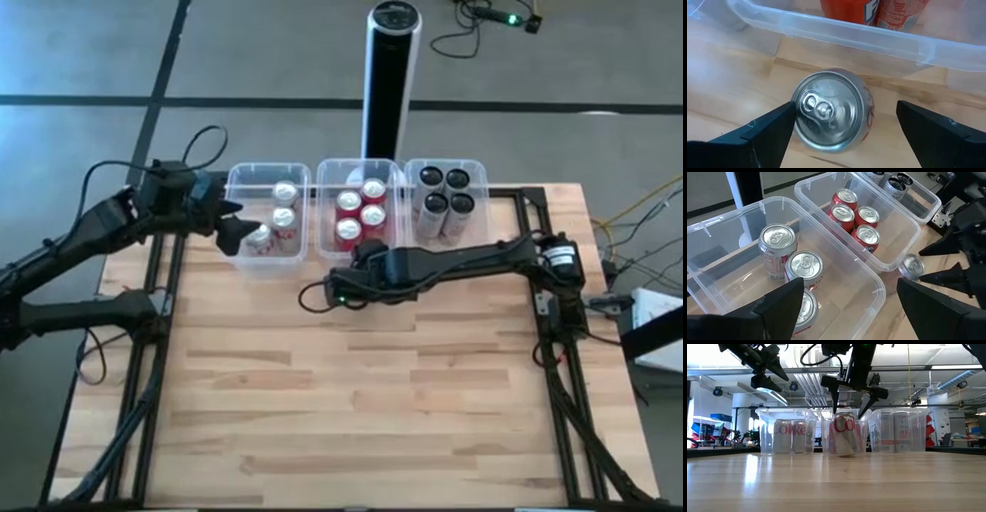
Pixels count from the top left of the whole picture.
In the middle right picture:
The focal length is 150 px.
Is the loose can at (911, 266) inside 50 cm of the manipulator's finger tips? -> Yes
